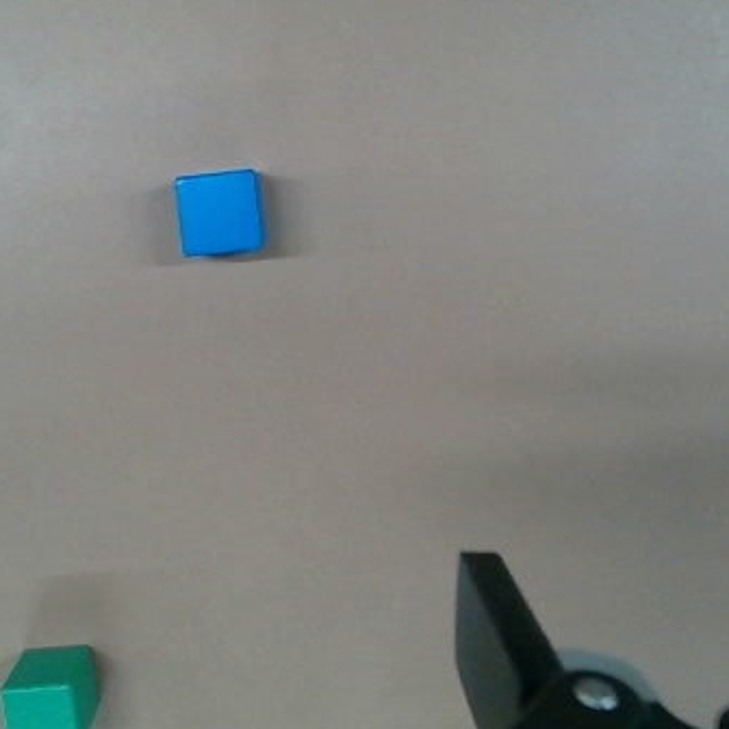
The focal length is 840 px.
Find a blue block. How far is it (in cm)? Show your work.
Pixel: (218, 202)
Edges: (216, 172), (225, 254)
Span in pixels = √((225 - 216)² + (254 - 172)²) = 82 px
True span ≈ 5.0 cm
Distance = focal length · true span / span in pixels = 840 · 5.0 / 82 = 51.2 cm
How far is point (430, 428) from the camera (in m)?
0.569
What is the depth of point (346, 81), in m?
0.553
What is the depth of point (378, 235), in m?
0.560
